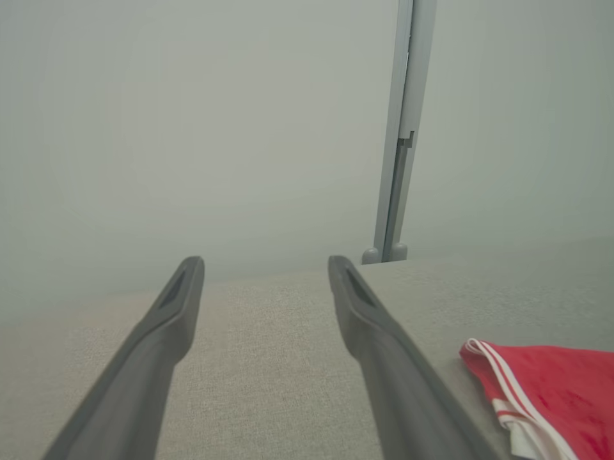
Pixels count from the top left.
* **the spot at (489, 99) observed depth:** 706 mm.
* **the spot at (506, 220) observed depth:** 846 mm.
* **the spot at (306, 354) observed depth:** 280 mm.
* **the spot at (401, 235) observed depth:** 789 mm.
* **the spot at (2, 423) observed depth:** 206 mm.
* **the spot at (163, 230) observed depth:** 606 mm.
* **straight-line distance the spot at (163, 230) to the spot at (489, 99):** 734 mm.
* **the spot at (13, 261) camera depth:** 537 mm.
